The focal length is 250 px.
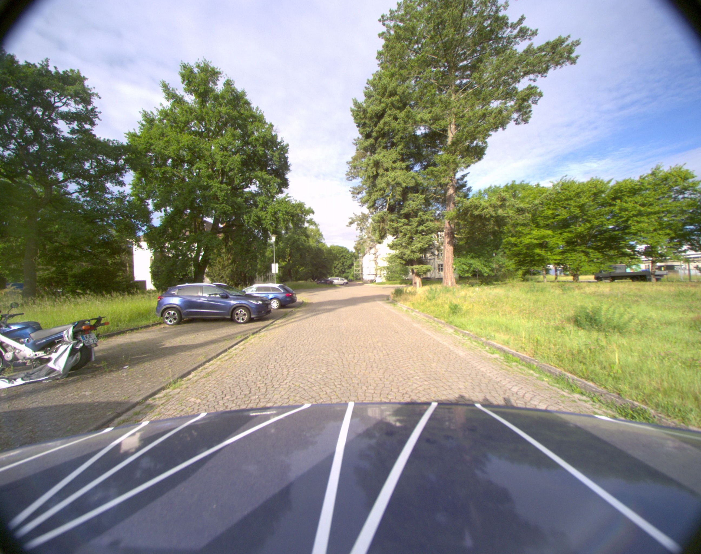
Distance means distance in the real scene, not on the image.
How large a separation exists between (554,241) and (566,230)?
251 cm

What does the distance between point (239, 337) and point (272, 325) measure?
207 centimetres

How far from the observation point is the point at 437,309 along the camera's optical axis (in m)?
10.5

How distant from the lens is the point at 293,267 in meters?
62.5

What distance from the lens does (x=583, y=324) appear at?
5.51 m

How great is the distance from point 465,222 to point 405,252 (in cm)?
523

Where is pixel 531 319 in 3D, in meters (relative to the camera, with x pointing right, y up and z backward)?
(5.45, -1.20, -7.46)

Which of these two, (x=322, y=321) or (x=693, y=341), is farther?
(x=322, y=321)

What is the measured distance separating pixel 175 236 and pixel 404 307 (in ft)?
103

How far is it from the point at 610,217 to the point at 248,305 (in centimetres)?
3462

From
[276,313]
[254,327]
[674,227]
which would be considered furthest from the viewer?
[674,227]

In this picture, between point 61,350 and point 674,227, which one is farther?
point 674,227

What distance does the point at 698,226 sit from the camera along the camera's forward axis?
66.5ft

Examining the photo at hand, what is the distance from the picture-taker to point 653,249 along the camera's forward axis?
2063cm

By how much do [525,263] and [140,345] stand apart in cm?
4024

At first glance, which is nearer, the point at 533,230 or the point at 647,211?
the point at 647,211

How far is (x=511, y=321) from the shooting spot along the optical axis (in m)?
7.40

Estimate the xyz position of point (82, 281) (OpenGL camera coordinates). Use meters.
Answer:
(-27.42, -0.20, -25.06)

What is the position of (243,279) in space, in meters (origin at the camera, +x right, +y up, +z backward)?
(-21.15, 0.12, -48.21)

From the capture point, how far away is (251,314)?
30.8 feet

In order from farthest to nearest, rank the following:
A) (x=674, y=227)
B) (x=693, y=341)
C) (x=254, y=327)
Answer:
(x=674, y=227)
(x=254, y=327)
(x=693, y=341)

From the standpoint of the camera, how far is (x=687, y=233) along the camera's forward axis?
60.4 feet

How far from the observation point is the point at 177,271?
2658cm
